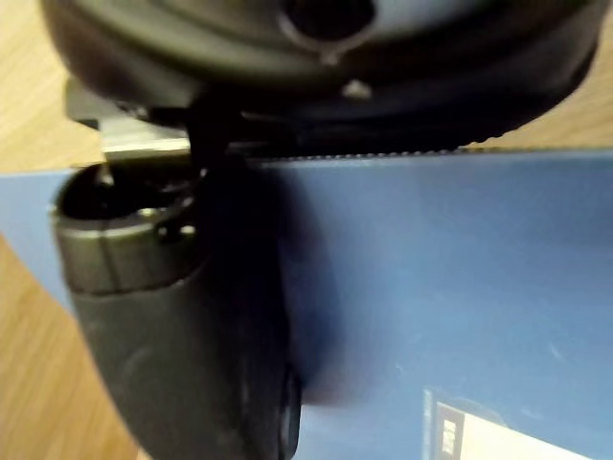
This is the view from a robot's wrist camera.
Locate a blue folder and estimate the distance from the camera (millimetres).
(459,287), 68 mm
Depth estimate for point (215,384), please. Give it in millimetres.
61 mm
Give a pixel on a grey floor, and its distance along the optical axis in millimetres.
I can't tell, because I don't see any grey floor.
